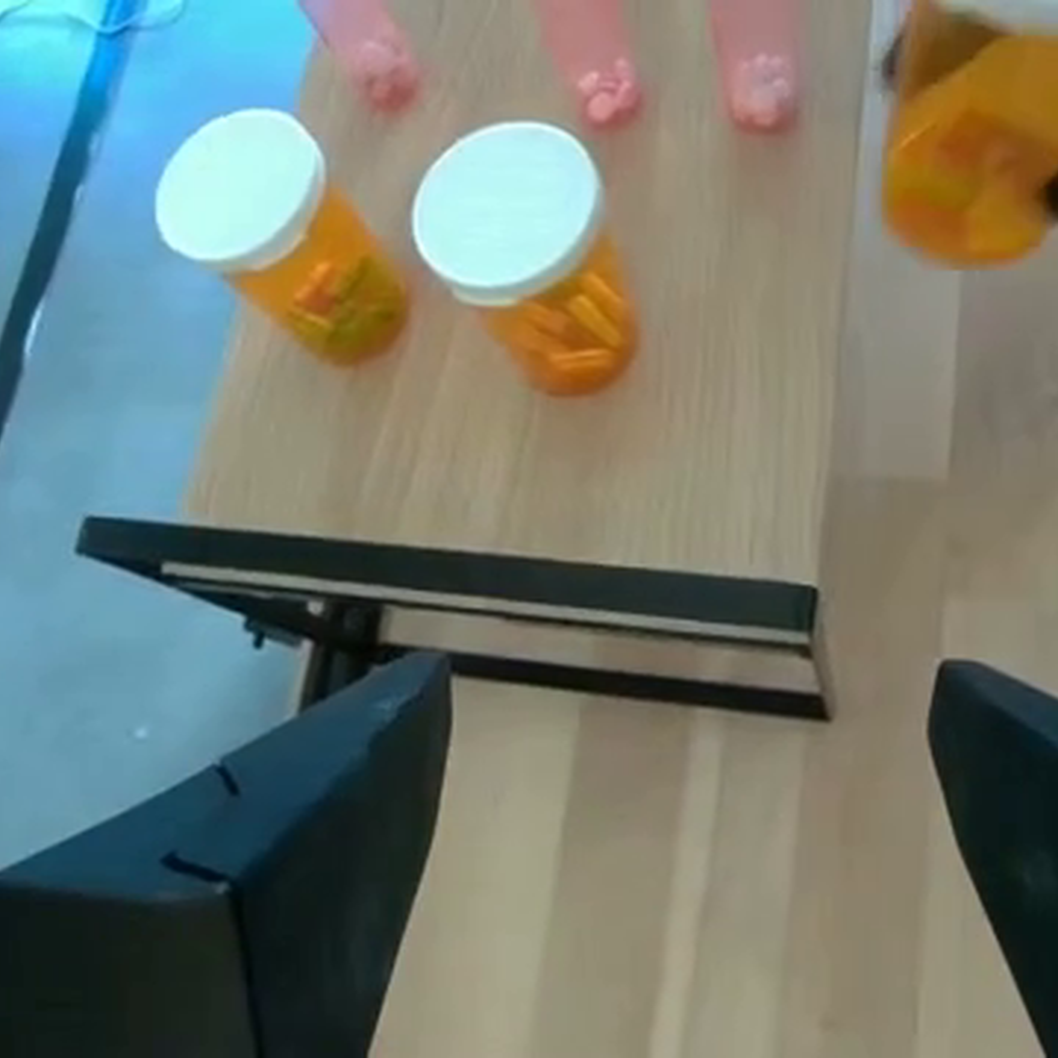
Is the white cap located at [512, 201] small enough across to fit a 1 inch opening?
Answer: No
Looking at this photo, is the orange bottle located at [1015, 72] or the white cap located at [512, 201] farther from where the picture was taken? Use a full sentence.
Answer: Measured from the camera, the farther of the orange bottle located at [1015, 72] and the white cap located at [512, 201] is the white cap.
